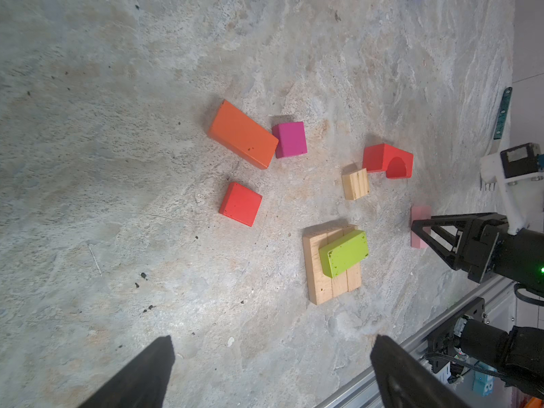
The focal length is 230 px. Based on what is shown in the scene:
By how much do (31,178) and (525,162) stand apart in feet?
1.47

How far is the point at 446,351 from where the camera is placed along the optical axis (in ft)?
1.31

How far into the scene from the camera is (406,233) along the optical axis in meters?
0.35

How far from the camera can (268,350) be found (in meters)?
0.24

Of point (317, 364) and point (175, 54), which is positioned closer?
point (175, 54)

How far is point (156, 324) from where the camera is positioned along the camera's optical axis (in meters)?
0.19

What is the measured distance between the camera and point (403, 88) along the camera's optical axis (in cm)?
33.5

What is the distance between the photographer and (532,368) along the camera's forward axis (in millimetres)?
314

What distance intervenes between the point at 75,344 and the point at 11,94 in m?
0.16

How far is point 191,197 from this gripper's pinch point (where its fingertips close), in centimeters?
14.3

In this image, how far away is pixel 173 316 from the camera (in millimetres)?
195

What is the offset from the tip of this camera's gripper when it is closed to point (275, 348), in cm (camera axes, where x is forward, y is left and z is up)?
(15.5, -0.4, -9.5)

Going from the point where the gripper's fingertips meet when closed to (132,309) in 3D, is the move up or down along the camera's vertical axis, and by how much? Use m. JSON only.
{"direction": "down", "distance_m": 0.024}

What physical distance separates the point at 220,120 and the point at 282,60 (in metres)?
0.10

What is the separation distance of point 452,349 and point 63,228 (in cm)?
59.3

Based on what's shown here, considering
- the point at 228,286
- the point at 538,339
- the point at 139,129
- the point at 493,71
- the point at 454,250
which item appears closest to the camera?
the point at 139,129

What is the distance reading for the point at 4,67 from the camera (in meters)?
0.15

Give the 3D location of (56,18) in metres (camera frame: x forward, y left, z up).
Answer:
(0.158, 0.142, 0.114)

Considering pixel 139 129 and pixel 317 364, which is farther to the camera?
pixel 317 364

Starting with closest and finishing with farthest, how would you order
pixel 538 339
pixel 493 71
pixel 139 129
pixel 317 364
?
1. pixel 139 129
2. pixel 317 364
3. pixel 538 339
4. pixel 493 71

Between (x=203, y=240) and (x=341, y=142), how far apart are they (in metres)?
0.19

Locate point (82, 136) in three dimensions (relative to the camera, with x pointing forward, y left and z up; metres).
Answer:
(0.164, 0.134, 0.044)

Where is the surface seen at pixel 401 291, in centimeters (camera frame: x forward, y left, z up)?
(35.4, -20.7, -13.1)

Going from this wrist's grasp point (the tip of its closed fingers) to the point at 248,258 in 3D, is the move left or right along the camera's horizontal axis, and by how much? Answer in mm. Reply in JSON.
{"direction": "left", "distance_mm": 23}

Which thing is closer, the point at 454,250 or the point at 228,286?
the point at 228,286

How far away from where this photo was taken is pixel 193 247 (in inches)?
7.94

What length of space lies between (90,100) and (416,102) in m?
0.40
